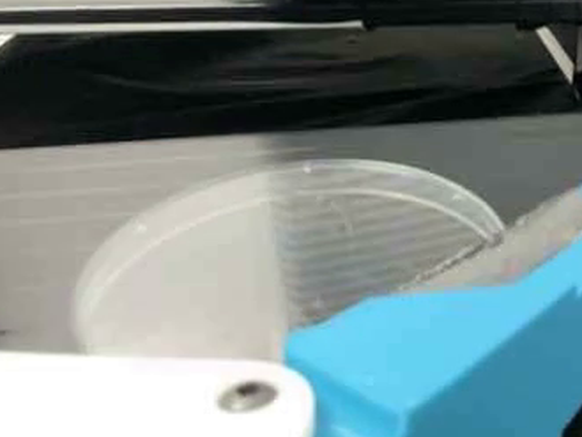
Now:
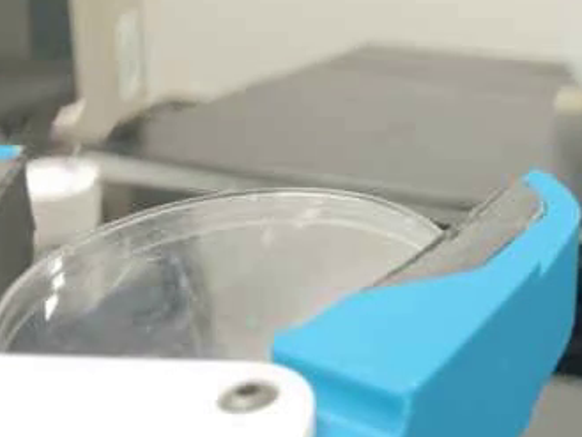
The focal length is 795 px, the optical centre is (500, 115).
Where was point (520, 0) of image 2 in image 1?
out of view
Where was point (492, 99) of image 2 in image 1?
out of view
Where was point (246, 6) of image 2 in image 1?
out of view
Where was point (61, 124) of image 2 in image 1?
out of view
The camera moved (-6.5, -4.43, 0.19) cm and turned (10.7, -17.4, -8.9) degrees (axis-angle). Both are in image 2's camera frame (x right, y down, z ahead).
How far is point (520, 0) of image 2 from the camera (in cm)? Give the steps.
Same point in image 1: out of view, so can't triangulate
Depth ≈ 114.9 cm
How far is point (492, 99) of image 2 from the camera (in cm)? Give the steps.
Same point in image 1: out of view, so can't triangulate
Depth ≈ 72.4 cm
